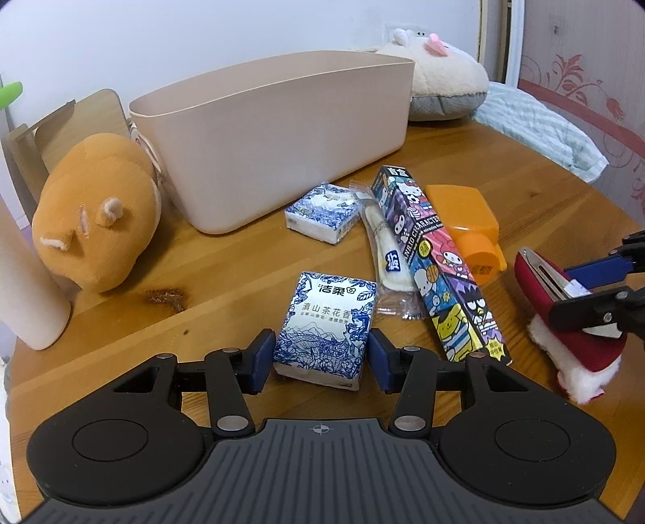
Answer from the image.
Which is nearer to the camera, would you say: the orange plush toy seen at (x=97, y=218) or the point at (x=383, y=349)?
The point at (x=383, y=349)
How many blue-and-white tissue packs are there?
Two.
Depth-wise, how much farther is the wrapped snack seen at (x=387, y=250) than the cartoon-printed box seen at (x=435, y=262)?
Approx. 3.8 cm
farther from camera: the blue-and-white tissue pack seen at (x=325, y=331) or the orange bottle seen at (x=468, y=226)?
The orange bottle
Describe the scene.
A wooden table holds a large beige bin, an orange plush toy, blue-and-white packs, a colourful cartoon-printed box and an orange bottle. A black gripper with blue-tipped fingers is at the bottom, around one of the packs. Another dark gripper at the right is by a red item with white fluffy trim, and a white plush sits at the back.
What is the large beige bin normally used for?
It is normally used for storing or holding things.
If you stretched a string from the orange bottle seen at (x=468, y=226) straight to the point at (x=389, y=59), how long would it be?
Approx. 26.1 cm
